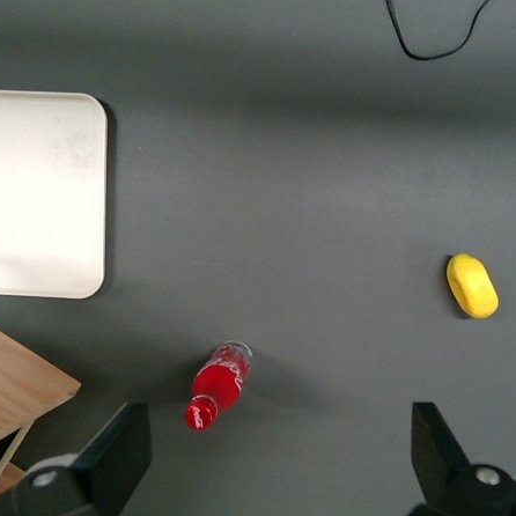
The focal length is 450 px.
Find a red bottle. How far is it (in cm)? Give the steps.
Location: (218, 384)
Edges: (197, 376), (237, 396)
Apparent size = √((237 - 197)² + (396 - 376)²) = 45 px
Actual size ≈ 4.9 cm
Depth = focal length · actual size / apparent size = 450 · 4.9 / 45 = 49.0 cm
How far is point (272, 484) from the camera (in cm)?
61.6
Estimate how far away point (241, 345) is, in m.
0.598
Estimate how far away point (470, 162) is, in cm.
58.4
